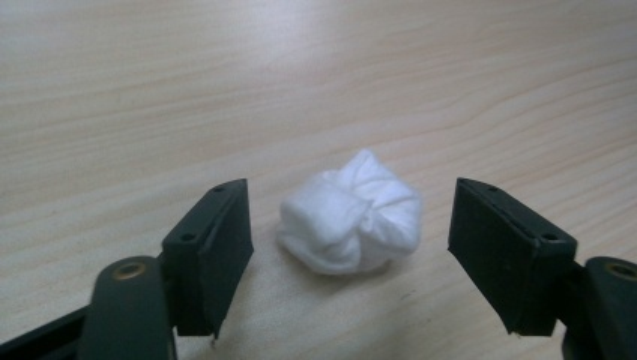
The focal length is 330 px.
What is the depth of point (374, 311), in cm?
11.6
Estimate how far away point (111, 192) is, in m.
0.119
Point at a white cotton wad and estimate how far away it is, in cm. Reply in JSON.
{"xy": [352, 212], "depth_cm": 9.5}
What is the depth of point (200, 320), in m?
0.067
